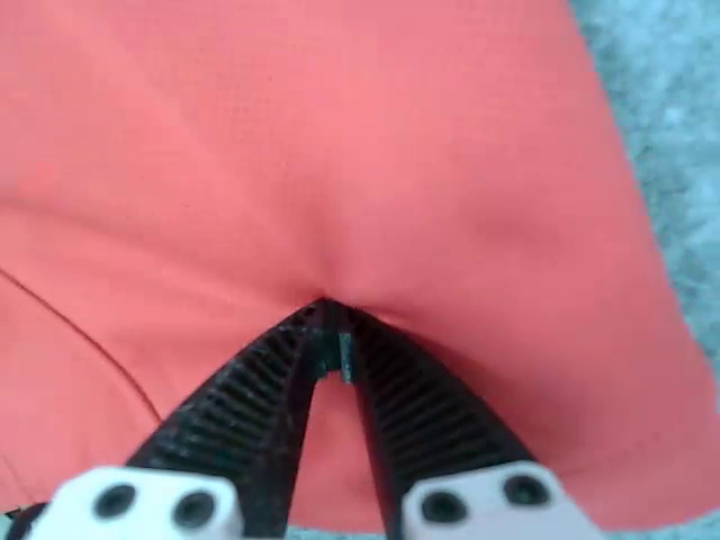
Work out which of the spot at pixel [432, 210] and the spot at pixel [529, 72] is closer to the camera. That would be the spot at pixel [529, 72].
What depth would a depth sensor at the camera report for the spot at pixel [205, 475]? The camera is 0.082 m from the spot at pixel [205, 475].
What is the distance between the camera and the spot at pixel [579, 344]? It's about 0.112 m away.
what is distance of the spot at pixel [619, 296] to the camera Looks like 0.103 m.
Checking: how far is the spot at pixel [132, 326] from my camera right now? 0.152 m or so.
